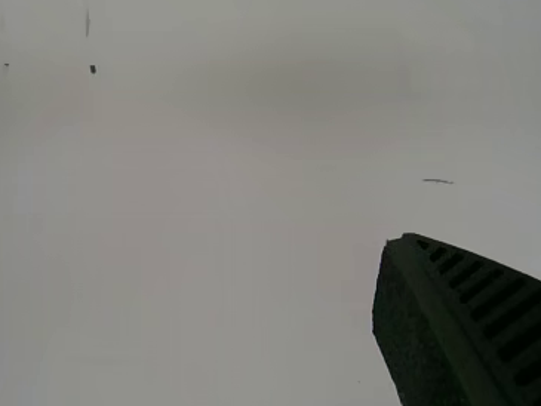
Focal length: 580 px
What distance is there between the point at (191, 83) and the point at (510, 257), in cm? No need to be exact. ~26 cm
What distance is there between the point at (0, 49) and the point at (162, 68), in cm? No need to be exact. ~11 cm
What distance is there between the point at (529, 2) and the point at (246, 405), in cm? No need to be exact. ~39 cm
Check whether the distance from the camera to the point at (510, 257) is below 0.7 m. Yes
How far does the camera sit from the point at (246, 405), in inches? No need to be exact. ~14 in
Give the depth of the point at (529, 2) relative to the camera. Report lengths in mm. ~493 mm
